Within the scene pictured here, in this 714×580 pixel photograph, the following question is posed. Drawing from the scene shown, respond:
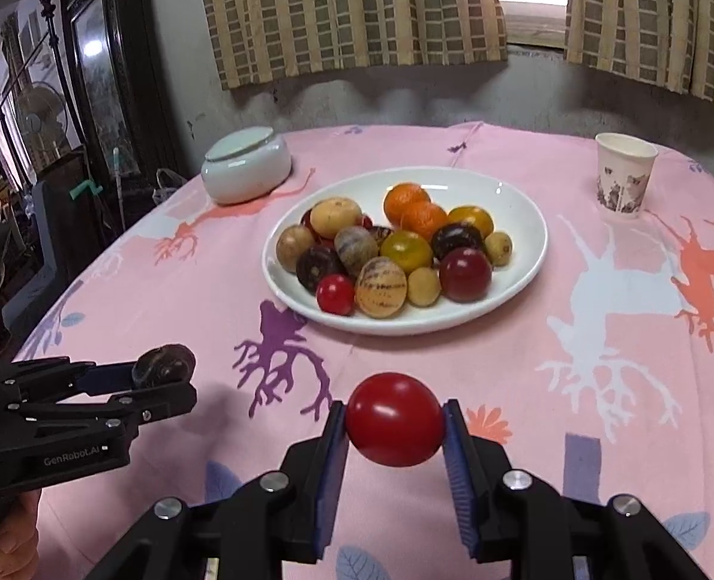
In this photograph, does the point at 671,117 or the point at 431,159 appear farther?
the point at 671,117

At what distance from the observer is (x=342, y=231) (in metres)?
0.287

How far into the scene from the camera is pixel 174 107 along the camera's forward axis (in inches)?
52.36

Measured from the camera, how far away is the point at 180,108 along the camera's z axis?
4.380 feet

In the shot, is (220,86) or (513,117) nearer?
(513,117)

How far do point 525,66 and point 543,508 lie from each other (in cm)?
105.1

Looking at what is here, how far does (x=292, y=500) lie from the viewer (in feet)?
0.238

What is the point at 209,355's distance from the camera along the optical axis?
0.294m

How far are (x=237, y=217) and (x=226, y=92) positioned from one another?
41.41 inches

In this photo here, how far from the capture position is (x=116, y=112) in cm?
117.8

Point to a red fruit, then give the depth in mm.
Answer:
(395, 419), 103 mm

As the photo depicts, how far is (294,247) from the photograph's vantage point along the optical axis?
314 millimetres

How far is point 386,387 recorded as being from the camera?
0.109 metres

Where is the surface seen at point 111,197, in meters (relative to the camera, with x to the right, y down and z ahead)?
(-1.192, -0.466, 1.458)

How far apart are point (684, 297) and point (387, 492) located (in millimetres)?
283

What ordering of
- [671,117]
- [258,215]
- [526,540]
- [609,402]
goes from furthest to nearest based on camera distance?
[671,117], [258,215], [609,402], [526,540]

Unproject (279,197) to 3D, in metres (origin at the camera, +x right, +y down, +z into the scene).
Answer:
(-0.108, -0.128, 0.490)

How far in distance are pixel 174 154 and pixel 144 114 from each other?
9.39 inches
